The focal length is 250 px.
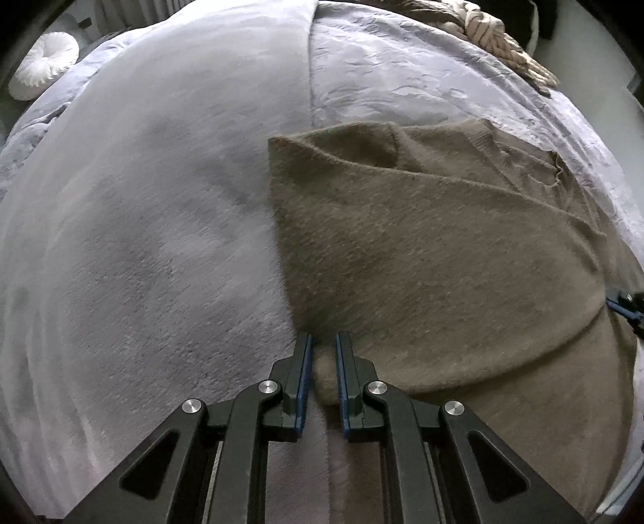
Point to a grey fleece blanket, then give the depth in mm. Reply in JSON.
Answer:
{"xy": [141, 222], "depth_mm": 138}

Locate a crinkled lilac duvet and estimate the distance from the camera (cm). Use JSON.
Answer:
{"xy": [402, 68], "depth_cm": 25.3}

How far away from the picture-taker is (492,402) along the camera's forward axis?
5.06 inches

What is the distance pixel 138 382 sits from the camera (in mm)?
110

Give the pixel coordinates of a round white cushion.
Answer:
(42,65)

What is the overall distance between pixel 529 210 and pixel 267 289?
0.248 metres

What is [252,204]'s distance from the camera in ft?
0.486

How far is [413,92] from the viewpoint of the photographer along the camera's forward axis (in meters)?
0.229

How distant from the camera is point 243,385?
0.386 feet

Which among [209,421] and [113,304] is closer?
[209,421]

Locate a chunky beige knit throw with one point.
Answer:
(495, 36)

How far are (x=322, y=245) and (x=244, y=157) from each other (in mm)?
88

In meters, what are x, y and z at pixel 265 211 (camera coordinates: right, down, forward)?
(-0.035, -0.038, 0.148)

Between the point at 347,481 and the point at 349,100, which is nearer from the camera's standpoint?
the point at 347,481

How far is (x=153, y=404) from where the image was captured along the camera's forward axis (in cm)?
10.7

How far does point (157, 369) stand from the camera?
11.4 centimetres

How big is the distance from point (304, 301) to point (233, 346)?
47 mm

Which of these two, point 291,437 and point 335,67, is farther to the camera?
point 335,67

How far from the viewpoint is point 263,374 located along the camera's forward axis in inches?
4.75

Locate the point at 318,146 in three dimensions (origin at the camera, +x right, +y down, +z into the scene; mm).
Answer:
(-3, -89, 158)

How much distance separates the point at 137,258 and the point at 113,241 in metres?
0.034

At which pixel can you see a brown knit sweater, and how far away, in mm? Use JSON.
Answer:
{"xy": [442, 250], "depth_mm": 155}
